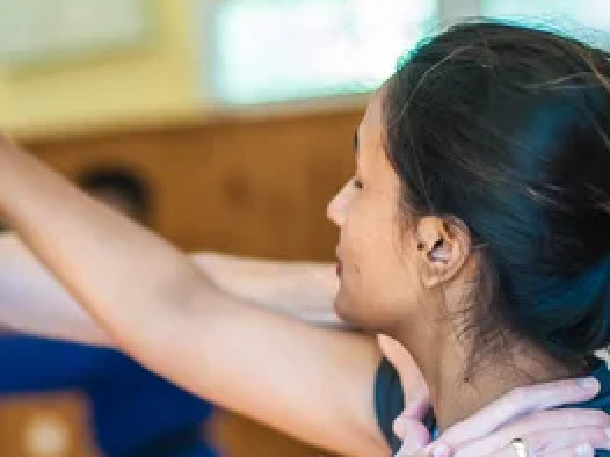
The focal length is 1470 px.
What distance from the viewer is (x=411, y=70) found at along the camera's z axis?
51.5 inches

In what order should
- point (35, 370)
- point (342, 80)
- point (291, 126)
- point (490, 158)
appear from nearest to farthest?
point (490, 158) < point (35, 370) < point (291, 126) < point (342, 80)

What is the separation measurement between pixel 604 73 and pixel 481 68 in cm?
11

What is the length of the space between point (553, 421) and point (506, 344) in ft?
0.41

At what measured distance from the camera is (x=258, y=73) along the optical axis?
6005 millimetres

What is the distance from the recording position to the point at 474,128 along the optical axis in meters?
1.23

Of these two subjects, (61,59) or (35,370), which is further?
(61,59)

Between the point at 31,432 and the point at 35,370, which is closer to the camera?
the point at 35,370

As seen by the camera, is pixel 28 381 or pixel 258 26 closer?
pixel 28 381

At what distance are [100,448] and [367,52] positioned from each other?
2766mm

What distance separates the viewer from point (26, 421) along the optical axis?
5.05 meters

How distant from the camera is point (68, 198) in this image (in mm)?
1732

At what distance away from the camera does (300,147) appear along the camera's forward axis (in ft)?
16.4

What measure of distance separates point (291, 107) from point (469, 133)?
380 centimetres

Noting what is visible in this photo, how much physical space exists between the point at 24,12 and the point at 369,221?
4.96m

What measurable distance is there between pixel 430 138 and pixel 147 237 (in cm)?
58

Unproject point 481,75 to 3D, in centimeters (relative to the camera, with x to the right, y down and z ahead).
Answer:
(14, -13, 125)

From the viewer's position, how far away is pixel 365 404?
63.3 inches

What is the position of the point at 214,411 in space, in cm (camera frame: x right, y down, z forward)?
(-22, 46, 365)

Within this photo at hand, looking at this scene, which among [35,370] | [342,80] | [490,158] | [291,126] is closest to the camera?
[490,158]

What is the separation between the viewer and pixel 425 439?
130 centimetres

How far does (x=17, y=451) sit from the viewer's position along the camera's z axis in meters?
5.06

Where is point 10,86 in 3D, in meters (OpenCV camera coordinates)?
(-1.23, -0.59, 6.10)
